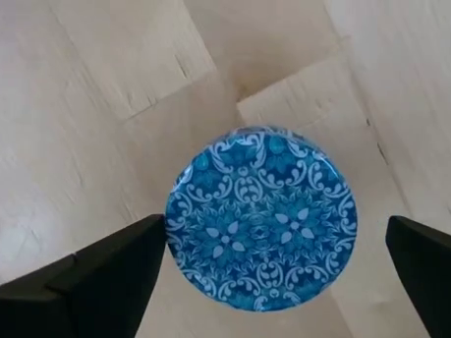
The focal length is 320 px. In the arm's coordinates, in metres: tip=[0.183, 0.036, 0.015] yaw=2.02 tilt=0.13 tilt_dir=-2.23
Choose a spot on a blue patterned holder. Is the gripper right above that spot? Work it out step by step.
Blue patterned holder: at (261, 212)
Going straight down, the gripper lands at: (280, 229)
Offset right in the image ≈ -0.006 m
Offset up in the image ≈ 0.008 m
Image right, in the arm's axes = (cos(yaw), sin(yaw)) = (cos(2.02), sin(2.02)) = (-0.434, 0.901)
Image up, in the arm's axes = (-sin(yaw), cos(yaw)) = (-0.901, -0.434)
Move = offset right × image right + offset up × image up = -0.006 × (-0.434, 0.901) + 0.008 × (-0.901, -0.434) = (-0.005, -0.009) m
Goal = tip + move = (0.183, 0.036) + (-0.005, -0.009) = (0.178, 0.027) m
Length of the move = √((-0.005)² + (-0.009)²) = 0.010 m
Lined up (within 0.02 m)? 0.010 < 0.02, so yes
